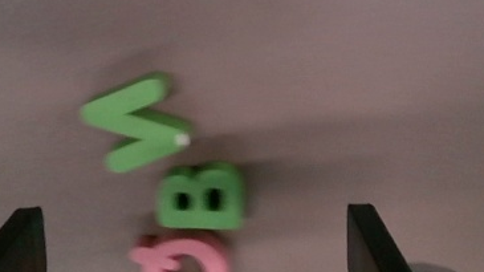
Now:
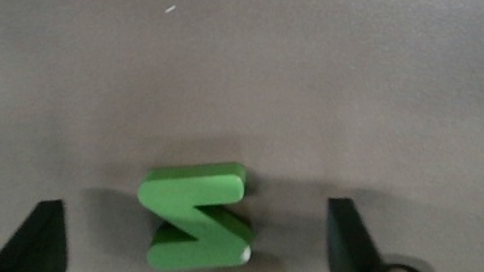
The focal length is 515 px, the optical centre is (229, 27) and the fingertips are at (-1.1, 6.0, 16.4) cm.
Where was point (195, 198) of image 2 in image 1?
[126, 106]
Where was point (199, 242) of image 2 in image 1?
[144, 141]
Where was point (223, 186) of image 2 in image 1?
[145, 90]
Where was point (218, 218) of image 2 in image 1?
[151, 118]
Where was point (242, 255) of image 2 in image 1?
[177, 140]
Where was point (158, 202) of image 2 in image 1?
[97, 117]
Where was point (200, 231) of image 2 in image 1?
[141, 132]
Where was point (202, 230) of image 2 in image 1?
[142, 131]
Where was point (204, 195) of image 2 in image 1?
[133, 102]
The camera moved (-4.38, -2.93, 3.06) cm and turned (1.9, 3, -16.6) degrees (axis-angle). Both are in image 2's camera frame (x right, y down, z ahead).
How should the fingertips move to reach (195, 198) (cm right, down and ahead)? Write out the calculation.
In image 1: (126, 106)
Lens distortion: small
Corrected for the turn = (126, 106) rotated by (-1.9, -3, 16.6) degrees = (76, 87)
Shift in x = 76 - 195 = -119 px
Pixels from centre = 76 - 229 = -153 px
Depth = (focal length * move right - pixels from centre * move ahead) / shift = (515 * (-4.38) - (-153) * 3.06) / (-119) = (-2255.7 - (-468.18)) / (-119) = -1787.52 / (-119) = 15.0 cm
Right of the camera = (x - centre x) * depth / focal length = (195 - 229) * 15.0 / 515 = -1.0 cm
Down from the camera = (y - centre y) * depth / focal length = (198 - 27) * 15.0 / 515 = 5.0 cm
From the fingertips = (right, down, depth) - fingertips = (-1.0, 5.0, 15.0) - (-1.1, 6.0, 16.4) = (0.1, -1.0, -1.4) cm
If I closed now, would that point be between the fingertips? maybe
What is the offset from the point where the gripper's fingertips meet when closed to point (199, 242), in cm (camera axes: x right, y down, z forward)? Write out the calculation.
In image 1: (144, 141)
Lens distortion: small
Corrected for the turn = (144, 141) rotated by (-1.9, -3, 16.6) degrees = (83, 127)
Shift in x = 83 - 199 = -116 px
Pixels from centre = 83 - 229 = -146 px
Depth = (focal length * move right - pixels from centre * move ahead) / shift = (515 * (-4.38) - (-146) * 3.06) / (-116) = (-2255.7 - (-446.76)) / (-116) = -1808.94 / (-116) = 15.6 cm
Right of the camera = (x - centre x) * depth / focal length = (199 - 229) * 15.6 / 515 = -0.9 cm
Down from the camera = (y - centre y) * depth / focal length = (242 - 27) * 15.6 / 515 = 6.5 cm
From the fingertips = (right, down, depth) - fingertips = (-0.9, 6.5, 15.6) - (-1.1, 6.0, 16.4) = (0.2, 0.5, -0.8) cm
If I closed now, would that point be between the fingertips? yes
